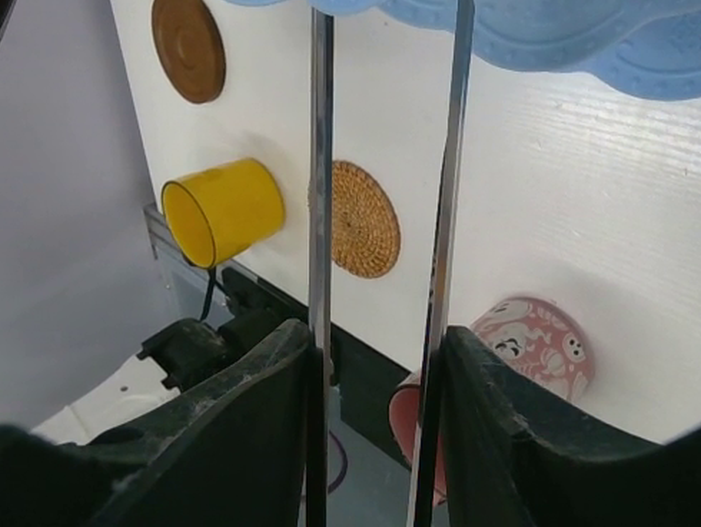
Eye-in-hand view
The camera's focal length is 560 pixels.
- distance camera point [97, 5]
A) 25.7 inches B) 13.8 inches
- A
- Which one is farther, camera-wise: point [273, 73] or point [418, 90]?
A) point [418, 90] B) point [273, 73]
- B
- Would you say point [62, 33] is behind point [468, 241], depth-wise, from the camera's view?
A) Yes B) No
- A
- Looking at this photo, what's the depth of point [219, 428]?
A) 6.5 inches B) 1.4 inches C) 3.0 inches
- C
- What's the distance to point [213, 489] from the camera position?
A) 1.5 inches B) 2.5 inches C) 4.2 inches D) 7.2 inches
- B
